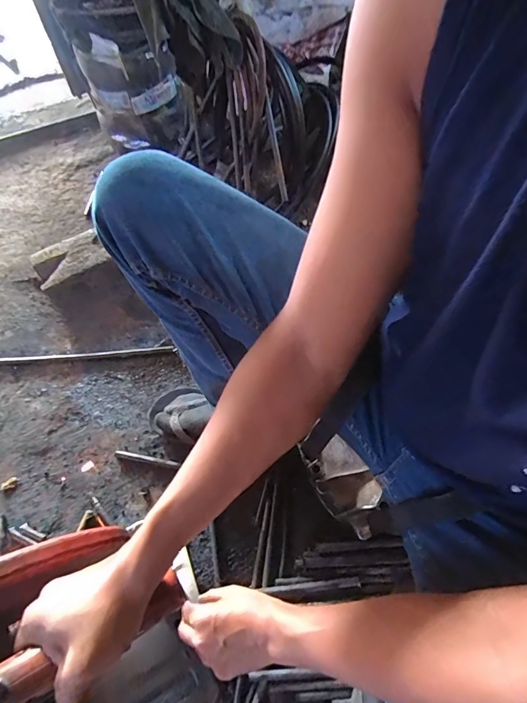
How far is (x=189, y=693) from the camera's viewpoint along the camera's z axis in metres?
0.492

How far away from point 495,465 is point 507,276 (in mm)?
134

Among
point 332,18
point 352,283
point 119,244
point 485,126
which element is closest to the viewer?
point 485,126

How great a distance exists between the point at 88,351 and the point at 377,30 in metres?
0.758

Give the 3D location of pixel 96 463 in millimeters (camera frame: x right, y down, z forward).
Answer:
(-304, 205, 691)

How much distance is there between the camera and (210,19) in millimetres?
624

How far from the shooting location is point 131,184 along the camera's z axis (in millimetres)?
350

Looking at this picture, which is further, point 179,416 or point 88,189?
point 88,189

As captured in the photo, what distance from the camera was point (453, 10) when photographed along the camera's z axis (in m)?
0.158

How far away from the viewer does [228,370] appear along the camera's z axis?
0.510 metres

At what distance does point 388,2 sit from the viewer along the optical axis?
19.2 centimetres

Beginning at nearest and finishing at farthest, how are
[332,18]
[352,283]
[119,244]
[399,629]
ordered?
[352,283]
[399,629]
[119,244]
[332,18]

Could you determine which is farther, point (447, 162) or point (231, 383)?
point (231, 383)

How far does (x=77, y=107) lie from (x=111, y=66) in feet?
1.657

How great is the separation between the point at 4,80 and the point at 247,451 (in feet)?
6.847

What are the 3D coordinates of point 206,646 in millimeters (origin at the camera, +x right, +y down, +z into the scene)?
(-60, 313, 403)

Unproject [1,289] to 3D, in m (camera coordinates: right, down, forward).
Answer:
(-0.617, -0.145, 0.894)

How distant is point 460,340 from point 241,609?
378 mm

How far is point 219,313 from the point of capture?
400mm

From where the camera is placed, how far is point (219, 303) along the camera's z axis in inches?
15.28

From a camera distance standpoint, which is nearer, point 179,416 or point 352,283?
point 352,283

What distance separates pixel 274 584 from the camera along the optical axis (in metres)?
0.588

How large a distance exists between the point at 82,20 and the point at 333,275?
3.346ft
